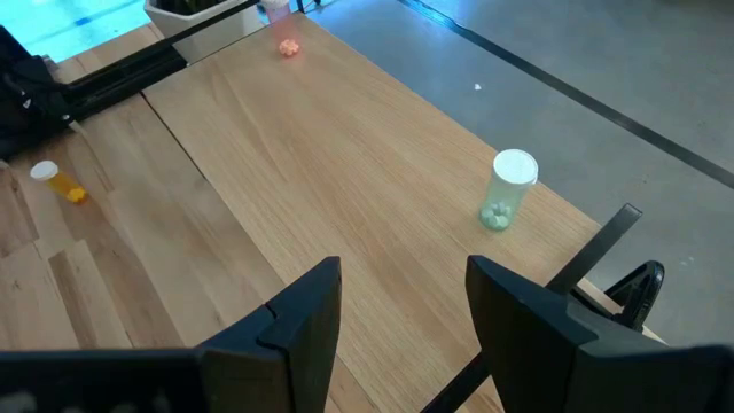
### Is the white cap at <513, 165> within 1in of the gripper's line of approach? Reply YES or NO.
NO

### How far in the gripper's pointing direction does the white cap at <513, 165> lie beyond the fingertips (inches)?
4.8

